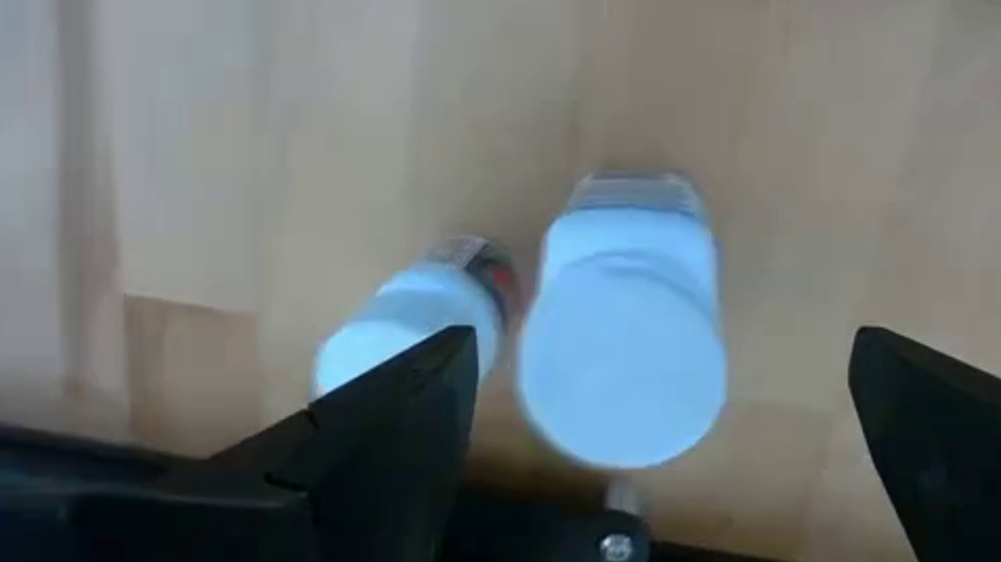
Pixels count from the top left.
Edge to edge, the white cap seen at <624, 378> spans 0.04m.
